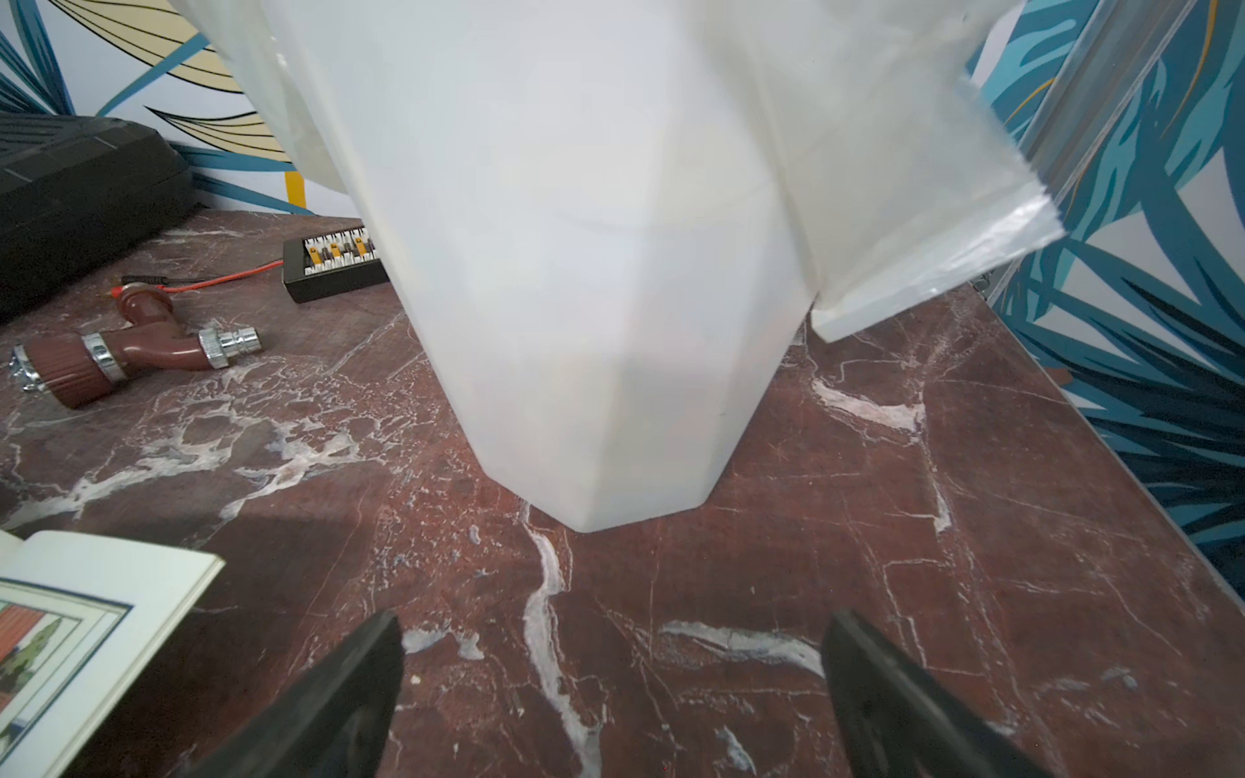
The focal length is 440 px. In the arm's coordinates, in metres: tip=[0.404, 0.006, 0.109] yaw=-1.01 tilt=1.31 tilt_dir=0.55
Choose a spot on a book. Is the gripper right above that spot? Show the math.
Book: pixel (97, 598)
Going straight down, the gripper lands at: (609, 743)
Offset right in the picture ~ -0.161 m
Offset up in the picture ~ 0.022 m
Picture right, in the arm's axes = (cos(yaw), sin(yaw)) = (cos(-1.01), sin(-1.01)) = (0.532, -0.847)
Picture up, in the arm's axes = (-sin(yaw), cos(yaw)) = (0.847, 0.532)
Move = offset right * picture right + offset up * picture up = -0.161 * (0.532, -0.847) + 0.022 * (0.847, 0.532) = (-0.067, 0.148) m
Goal = tip + move = (0.404, 0.006) + (-0.067, 0.148) = (0.337, 0.154) m
Distance to move = sqrt((-0.067)**2 + 0.148**2) = 0.162 m
Lined up (within 0.02 m)? 0.162 >= 0.02, so no
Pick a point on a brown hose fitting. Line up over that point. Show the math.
Brown hose fitting: pixel (162, 344)
Going straight down, the gripper lands at: (609, 743)
Offset right in the picture ~ -0.279 m
Offset up in the picture ~ 0.178 m
Picture right, in the arm's axes = (cos(yaw), sin(yaw)) = (cos(-1.01), sin(-1.01)) = (0.532, -0.847)
Picture up, in the arm's axes = (-sin(yaw), cos(yaw)) = (0.847, 0.532)
Move = offset right * picture right + offset up * picture up = -0.279 * (0.532, -0.847) + 0.178 * (0.847, 0.532) = (0.002, 0.331) m
Goal = tip + move = (0.404, 0.006) + (0.002, 0.331) = (0.406, 0.337) m
Distance to move = sqrt(0.002**2 + 0.331**2) = 0.331 m
Already lined up (within 0.02 m)? 0.331 >= 0.02, so no
